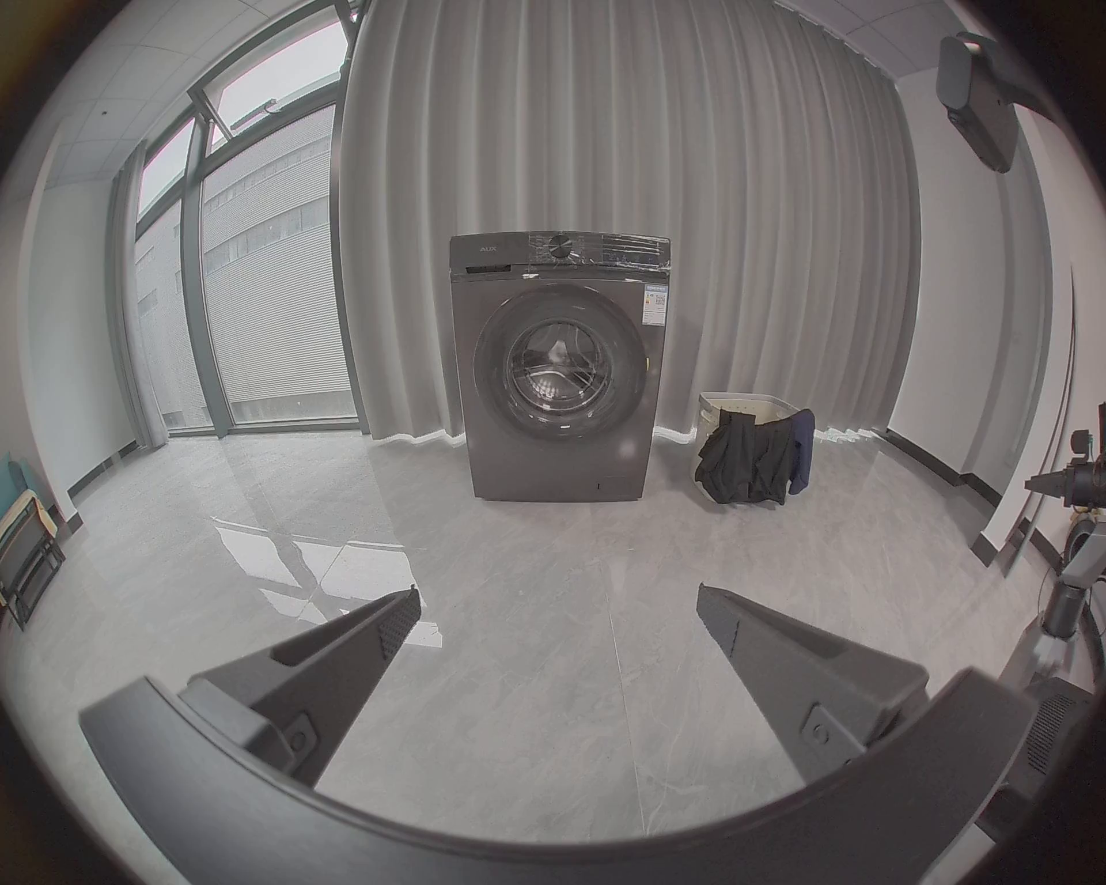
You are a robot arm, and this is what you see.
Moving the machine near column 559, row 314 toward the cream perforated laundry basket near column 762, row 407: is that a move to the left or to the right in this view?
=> Right.
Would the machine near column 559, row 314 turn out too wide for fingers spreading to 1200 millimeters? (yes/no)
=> No.
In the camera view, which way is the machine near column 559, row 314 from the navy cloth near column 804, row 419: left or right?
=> Left.
